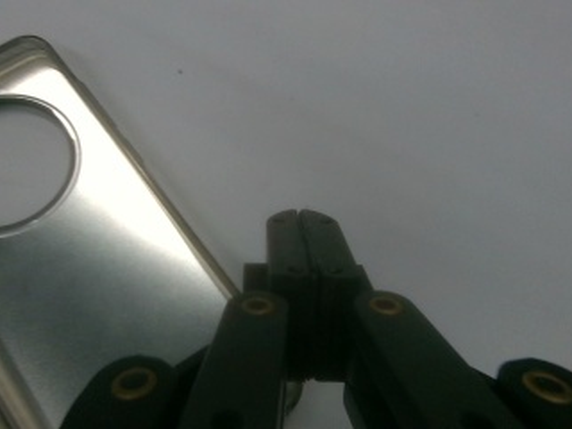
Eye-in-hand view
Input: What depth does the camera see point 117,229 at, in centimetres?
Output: 13.5 cm.
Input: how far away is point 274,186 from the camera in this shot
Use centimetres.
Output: 14.5 cm.
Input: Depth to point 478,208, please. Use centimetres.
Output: 14.9 cm.
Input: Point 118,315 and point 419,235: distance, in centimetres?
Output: 10.9 cm.
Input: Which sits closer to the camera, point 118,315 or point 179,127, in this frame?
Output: Point 118,315.
